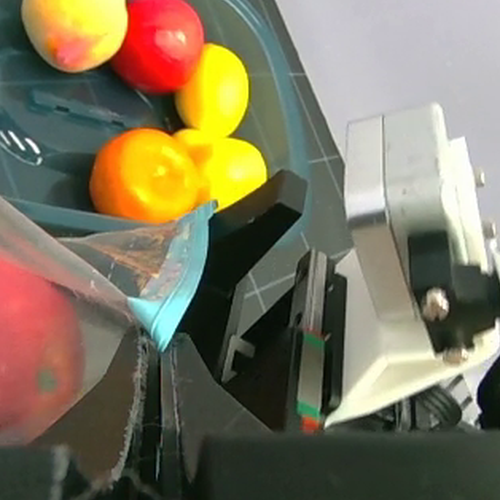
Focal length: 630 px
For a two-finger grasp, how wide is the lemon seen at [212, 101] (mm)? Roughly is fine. 55
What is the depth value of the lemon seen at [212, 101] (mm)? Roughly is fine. 542
